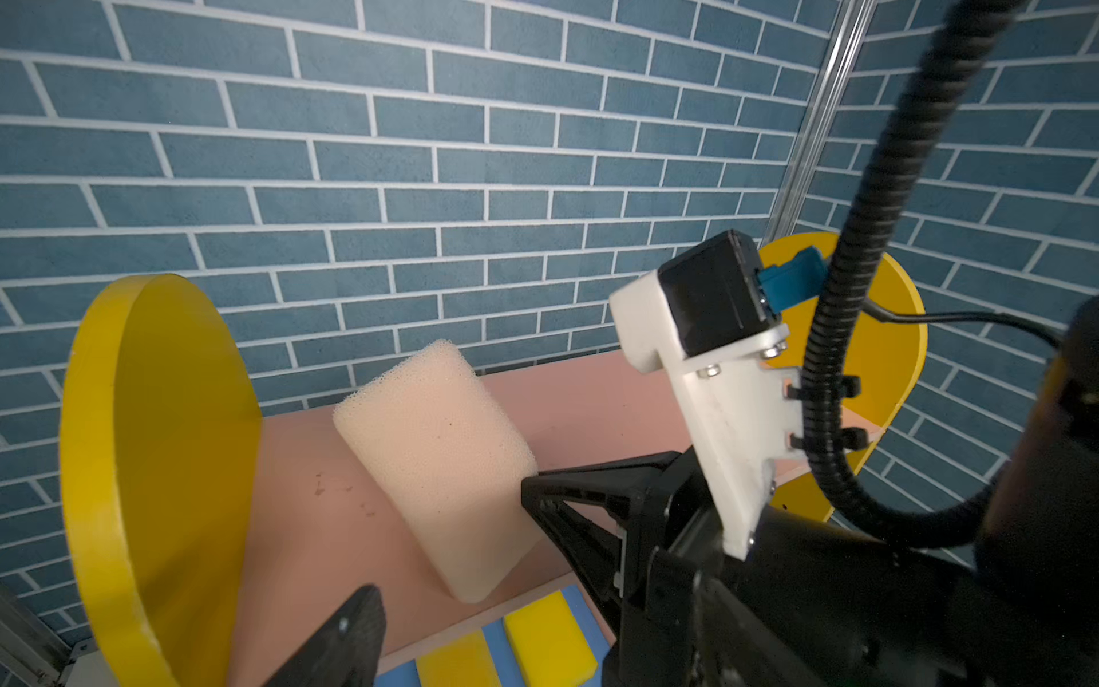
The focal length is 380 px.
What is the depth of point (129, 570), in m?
0.119
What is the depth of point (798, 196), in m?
0.713
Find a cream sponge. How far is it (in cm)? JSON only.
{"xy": [437, 442], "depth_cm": 16.9}
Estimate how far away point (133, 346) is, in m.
0.143
